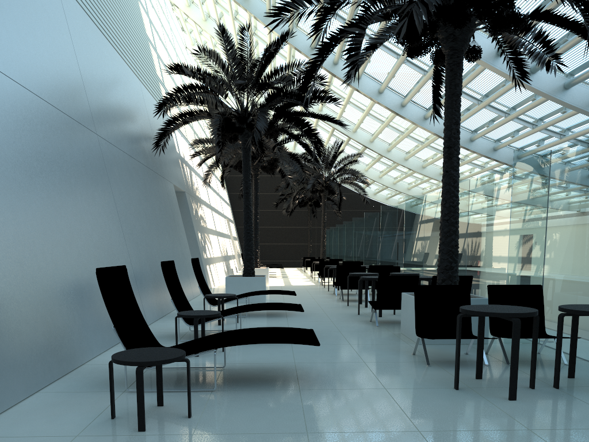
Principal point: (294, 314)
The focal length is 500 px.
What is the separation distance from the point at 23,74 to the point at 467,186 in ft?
24.5

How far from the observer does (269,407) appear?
13.8 feet

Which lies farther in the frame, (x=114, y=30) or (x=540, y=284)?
(x=114, y=30)

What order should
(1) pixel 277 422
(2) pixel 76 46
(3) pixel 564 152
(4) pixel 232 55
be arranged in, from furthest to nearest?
(4) pixel 232 55, (2) pixel 76 46, (3) pixel 564 152, (1) pixel 277 422

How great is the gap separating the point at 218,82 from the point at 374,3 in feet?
24.1

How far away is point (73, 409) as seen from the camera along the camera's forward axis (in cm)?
417

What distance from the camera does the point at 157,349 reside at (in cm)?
409

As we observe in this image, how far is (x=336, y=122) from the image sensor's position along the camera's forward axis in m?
12.5

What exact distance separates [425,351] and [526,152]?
3.17 m

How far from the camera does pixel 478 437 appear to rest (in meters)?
3.55

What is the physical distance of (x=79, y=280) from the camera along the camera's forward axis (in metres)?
6.22

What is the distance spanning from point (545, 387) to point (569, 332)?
1905mm

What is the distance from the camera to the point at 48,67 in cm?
681

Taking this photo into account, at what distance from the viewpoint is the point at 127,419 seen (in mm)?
3912

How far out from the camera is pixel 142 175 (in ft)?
35.7

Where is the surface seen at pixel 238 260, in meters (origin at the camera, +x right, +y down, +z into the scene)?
(-3.63, -3.53, 32.80)

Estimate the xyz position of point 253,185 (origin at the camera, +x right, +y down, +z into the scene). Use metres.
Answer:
(-1.49, -4.75, 18.42)

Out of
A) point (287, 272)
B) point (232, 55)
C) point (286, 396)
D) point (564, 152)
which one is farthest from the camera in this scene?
point (287, 272)

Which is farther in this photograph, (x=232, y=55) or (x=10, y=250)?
(x=232, y=55)

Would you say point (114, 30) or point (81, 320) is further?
point (114, 30)

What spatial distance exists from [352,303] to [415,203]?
292 centimetres

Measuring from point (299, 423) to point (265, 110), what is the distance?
937 centimetres

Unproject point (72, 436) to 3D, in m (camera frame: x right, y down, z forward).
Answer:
(-1.58, 0.87, 3.56)
